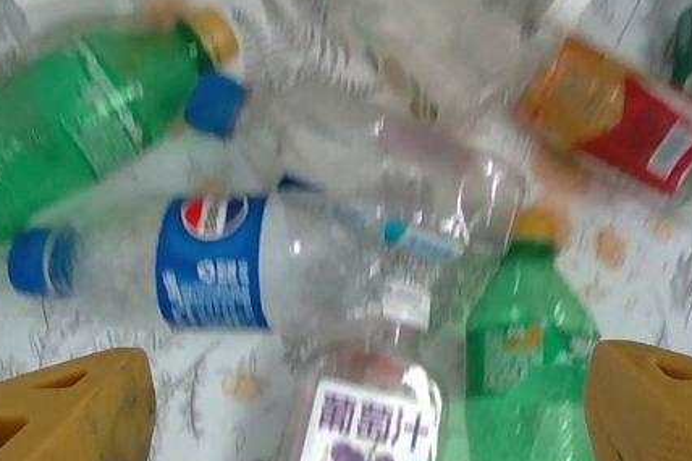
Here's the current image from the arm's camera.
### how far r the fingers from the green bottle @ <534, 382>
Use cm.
20.5 cm

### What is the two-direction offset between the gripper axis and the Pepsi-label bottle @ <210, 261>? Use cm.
5.9 cm left, then 7.5 cm down

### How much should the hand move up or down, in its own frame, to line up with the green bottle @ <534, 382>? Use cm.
13.9 cm down

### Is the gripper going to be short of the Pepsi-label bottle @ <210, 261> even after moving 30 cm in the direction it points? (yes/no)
no

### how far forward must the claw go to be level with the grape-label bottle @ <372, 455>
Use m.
0.108 m

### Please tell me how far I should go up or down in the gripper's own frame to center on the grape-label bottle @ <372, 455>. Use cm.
15.4 cm down

